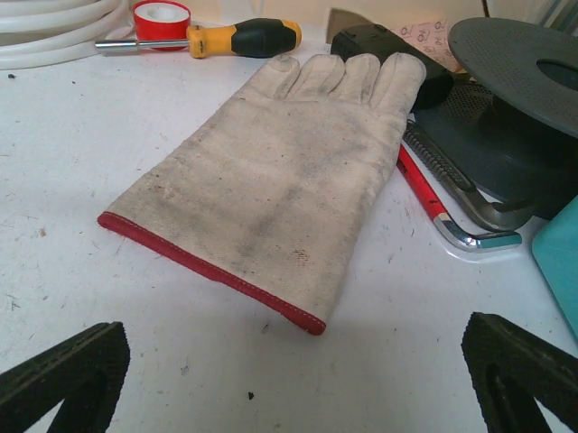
Along the gripper's pointing direction, the shiny metal shaft lies ahead of the fingertips by two hundred fifty-seven millimetres.
Horizontally, the teal bin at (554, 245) is offset from the gripper to the right.
Per the wrist feed, pointing the jaws at the shiny metal shaft needs a move up.
The scene depth at the teal bin is two hundred thirteen millimetres.
